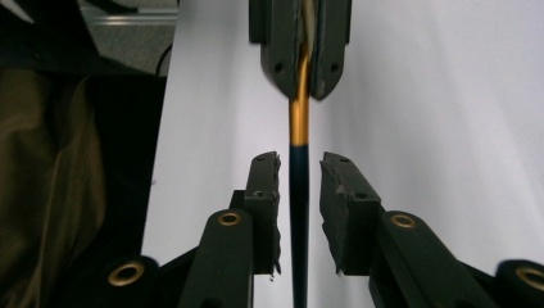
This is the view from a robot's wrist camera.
Query: Estimate depth: the spot at x=507, y=218.
Result: Roughly 7.4 inches
Query: In this image, which is closer: the spot at x=136, y=80 or the spot at x=311, y=189?
Result: The spot at x=311, y=189
Query: Between the spot at x=35, y=107 and the spot at x=136, y=80, how far is it?
Result: Roughly 4.7 inches
Query: Is distance camera to the spot at x=123, y=113 smaller than 30 inches? Write 1 for yes and 0 for no.
Result: 1
Query: does the spot at x=110, y=243 sit further than 20 inches away from the lens
Write 1 for yes and 0 for no.
Result: 0
Query: From this vantage point, how far off is the spot at x=376, y=132?
Result: Roughly 8.5 inches
Query: What depth would a depth sensor at the camera report for the spot at x=35, y=107?
Result: Roughly 11.0 inches
Query: Estimate how far the spot at x=507, y=218 lies from the spot at x=376, y=132 in the physical scene.
Result: Roughly 4.1 inches
